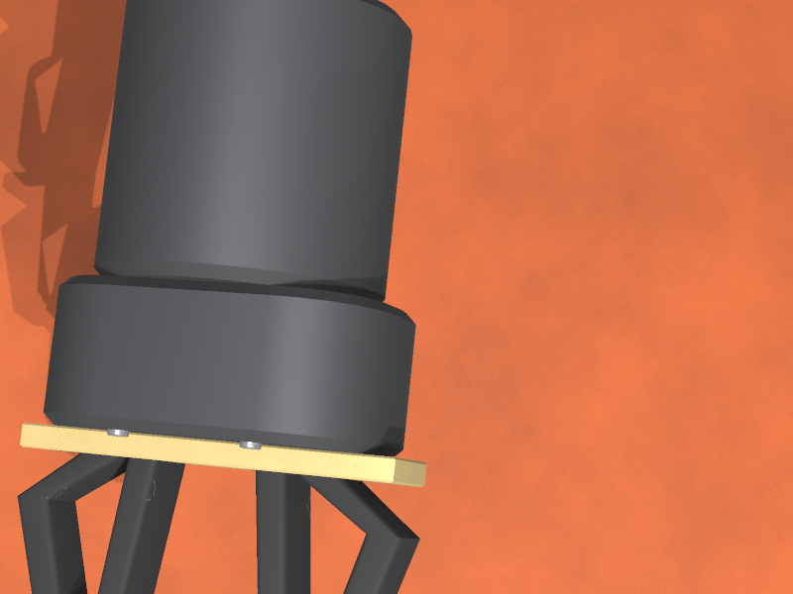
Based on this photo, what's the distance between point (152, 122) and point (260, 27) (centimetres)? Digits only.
3.4

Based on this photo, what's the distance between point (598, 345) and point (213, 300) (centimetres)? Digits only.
37.1

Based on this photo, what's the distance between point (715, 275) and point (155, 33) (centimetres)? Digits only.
39.7

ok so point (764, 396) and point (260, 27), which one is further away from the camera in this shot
point (764, 396)

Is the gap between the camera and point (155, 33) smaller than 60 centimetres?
Yep.

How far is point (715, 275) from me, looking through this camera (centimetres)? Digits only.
76.5

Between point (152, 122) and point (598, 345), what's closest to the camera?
point (152, 122)

